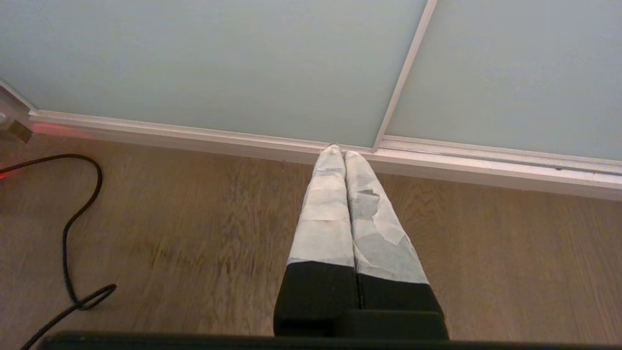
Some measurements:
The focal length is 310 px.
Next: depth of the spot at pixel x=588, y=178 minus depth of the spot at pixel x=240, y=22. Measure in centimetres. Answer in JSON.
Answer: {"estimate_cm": 27.3}
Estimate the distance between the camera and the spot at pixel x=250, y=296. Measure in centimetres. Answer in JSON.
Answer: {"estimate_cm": 67.5}
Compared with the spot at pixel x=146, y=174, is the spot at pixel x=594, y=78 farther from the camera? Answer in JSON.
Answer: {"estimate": false}
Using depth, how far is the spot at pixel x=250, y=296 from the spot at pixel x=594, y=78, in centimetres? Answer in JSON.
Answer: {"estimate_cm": 74.2}
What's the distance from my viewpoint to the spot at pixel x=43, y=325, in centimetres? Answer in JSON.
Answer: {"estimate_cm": 63.6}
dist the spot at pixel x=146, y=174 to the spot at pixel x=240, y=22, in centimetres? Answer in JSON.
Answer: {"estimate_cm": 50.1}
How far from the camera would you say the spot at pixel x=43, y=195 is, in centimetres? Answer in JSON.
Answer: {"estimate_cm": 75.8}
